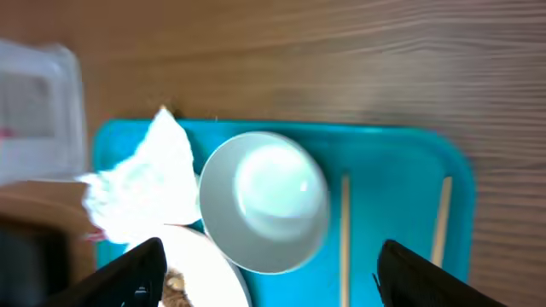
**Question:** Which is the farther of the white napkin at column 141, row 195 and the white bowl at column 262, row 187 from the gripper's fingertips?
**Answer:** white napkin

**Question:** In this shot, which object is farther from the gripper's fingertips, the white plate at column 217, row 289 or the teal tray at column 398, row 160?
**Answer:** white plate

